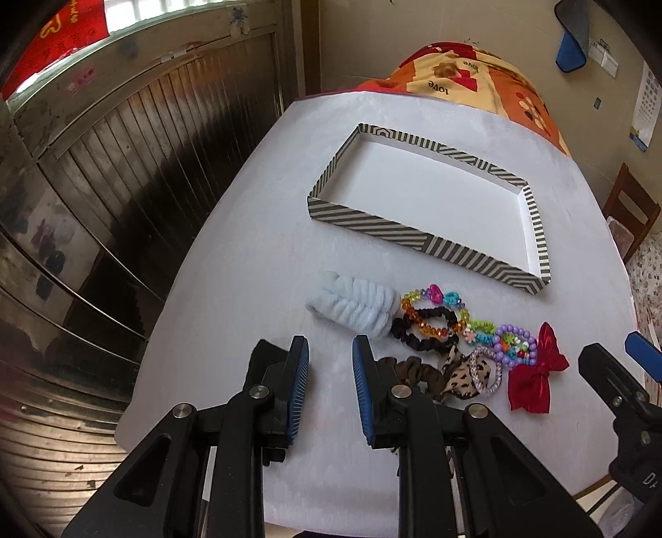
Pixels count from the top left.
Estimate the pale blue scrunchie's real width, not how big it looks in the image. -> 4.5 cm.
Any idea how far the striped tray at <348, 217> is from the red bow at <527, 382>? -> 27.6 cm.
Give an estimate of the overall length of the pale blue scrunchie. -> 7.0 cm.
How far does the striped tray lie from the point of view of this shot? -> 29.2 cm.
